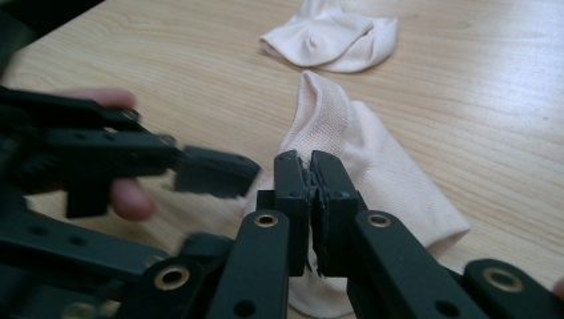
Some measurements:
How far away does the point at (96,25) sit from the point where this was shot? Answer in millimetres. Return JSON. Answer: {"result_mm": 336}
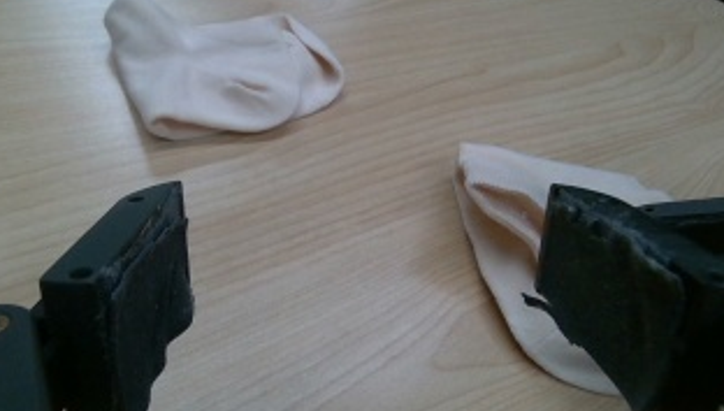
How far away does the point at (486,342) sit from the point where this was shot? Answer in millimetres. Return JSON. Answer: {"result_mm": 171}
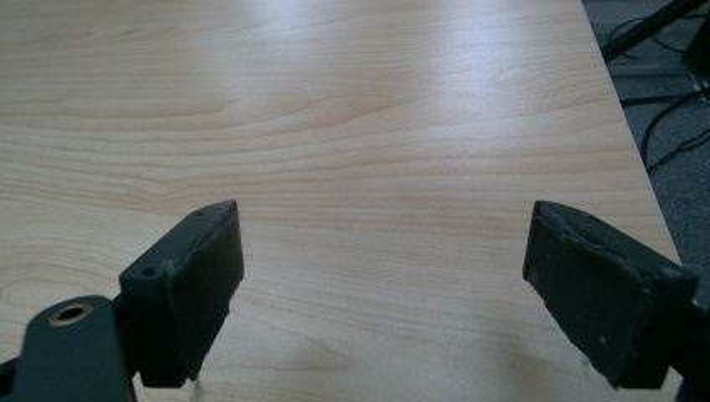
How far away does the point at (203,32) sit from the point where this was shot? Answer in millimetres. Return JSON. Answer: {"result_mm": 281}
